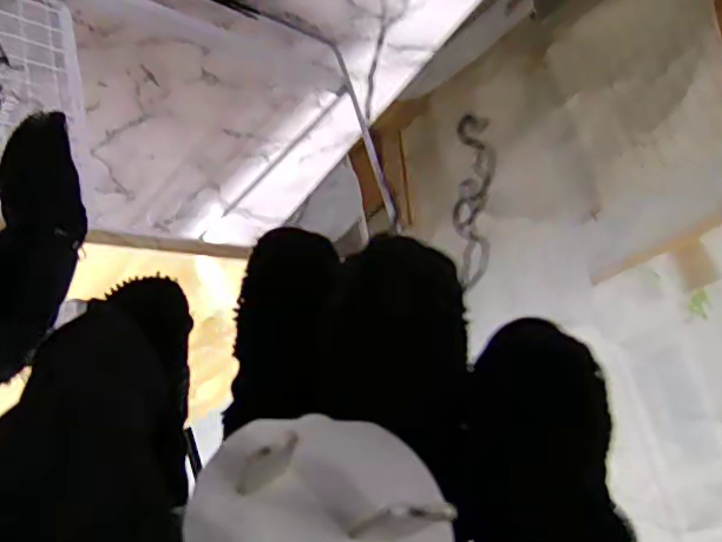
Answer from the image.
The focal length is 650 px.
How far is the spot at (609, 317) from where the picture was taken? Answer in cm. 59.1 cm
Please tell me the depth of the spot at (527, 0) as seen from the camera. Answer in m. 0.743 m
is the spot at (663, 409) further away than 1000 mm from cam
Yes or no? no
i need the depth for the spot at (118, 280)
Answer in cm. 27.8 cm
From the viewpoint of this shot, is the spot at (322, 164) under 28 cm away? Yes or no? no
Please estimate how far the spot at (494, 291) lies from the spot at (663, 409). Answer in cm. 20.3 cm
